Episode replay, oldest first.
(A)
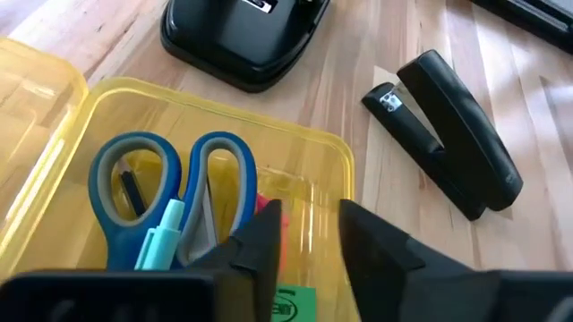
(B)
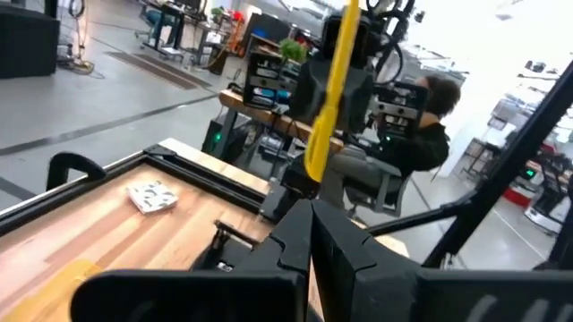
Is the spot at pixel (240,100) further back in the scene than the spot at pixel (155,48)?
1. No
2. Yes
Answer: 1
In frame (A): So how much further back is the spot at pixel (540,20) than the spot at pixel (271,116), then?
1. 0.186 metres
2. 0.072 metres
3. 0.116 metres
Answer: 1
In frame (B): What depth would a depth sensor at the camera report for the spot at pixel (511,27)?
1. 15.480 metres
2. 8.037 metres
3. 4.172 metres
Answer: 3
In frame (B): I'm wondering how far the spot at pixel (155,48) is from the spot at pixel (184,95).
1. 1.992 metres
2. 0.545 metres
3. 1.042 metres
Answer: 1
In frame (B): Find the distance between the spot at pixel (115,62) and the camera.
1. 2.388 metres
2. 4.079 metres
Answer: 2
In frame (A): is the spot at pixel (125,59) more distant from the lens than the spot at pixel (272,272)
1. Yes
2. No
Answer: 1
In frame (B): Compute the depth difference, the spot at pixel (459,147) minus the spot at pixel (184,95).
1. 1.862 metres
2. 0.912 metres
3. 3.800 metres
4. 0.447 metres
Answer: 2
